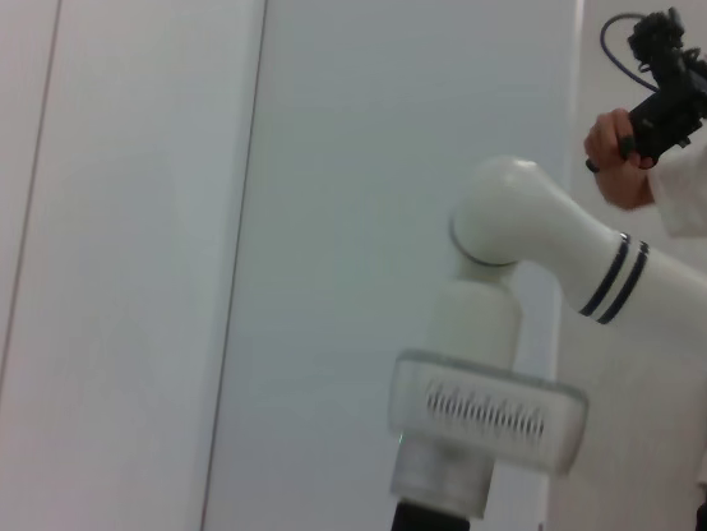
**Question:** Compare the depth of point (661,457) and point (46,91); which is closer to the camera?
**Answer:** point (46,91)

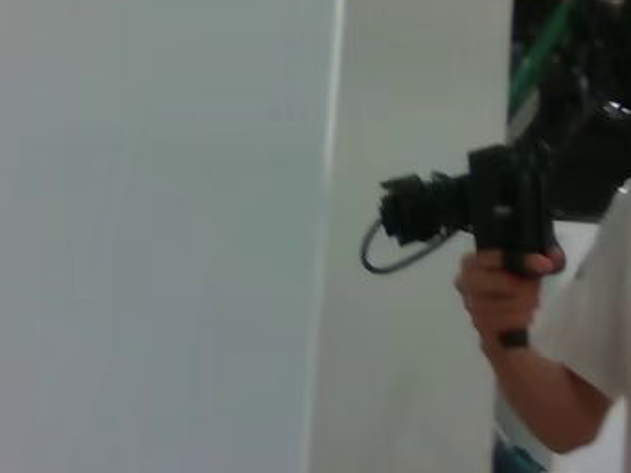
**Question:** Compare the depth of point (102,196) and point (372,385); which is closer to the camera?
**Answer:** point (102,196)

